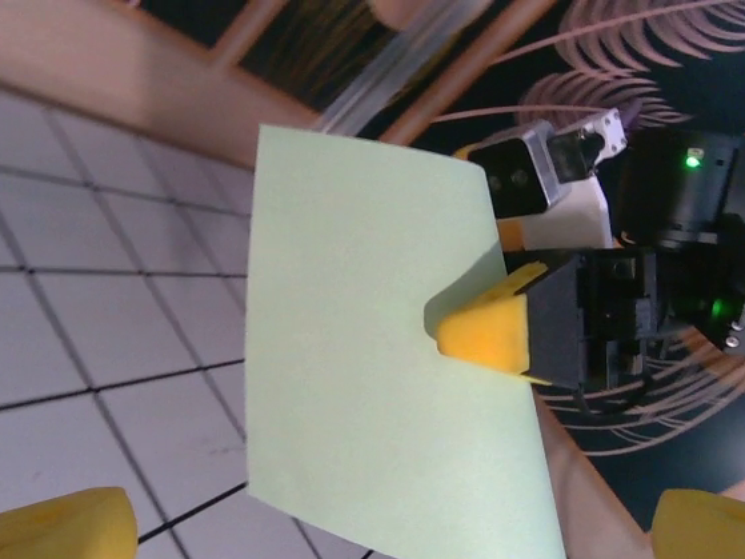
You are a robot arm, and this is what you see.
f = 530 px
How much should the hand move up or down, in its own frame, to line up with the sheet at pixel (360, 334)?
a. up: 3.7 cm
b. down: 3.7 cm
b.
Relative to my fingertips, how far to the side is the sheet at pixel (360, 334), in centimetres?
left: 1.3 cm
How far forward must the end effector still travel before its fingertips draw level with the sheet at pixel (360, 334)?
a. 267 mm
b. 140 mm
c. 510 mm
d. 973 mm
b.
